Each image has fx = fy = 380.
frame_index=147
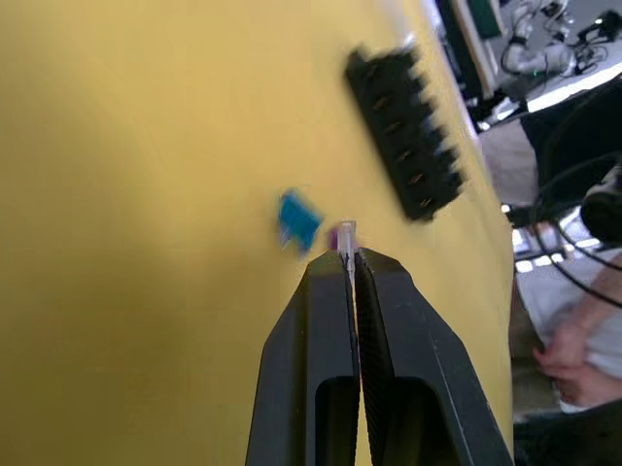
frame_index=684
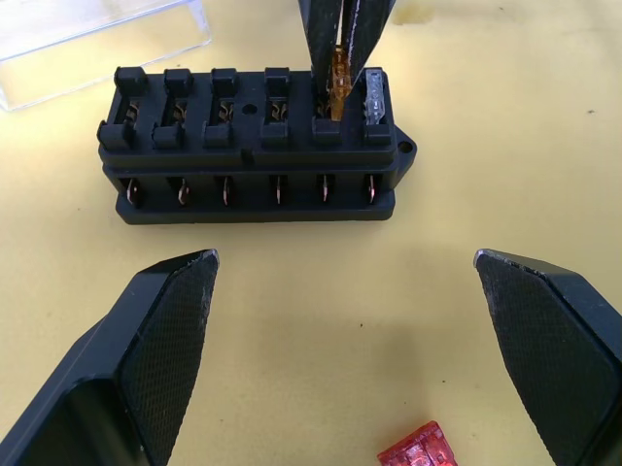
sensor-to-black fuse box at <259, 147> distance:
107 mm
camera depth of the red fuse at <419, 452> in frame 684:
92 mm
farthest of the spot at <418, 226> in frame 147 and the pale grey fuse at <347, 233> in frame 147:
The spot at <418, 226> in frame 147
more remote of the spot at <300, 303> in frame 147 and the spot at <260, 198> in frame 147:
The spot at <260, 198> in frame 147
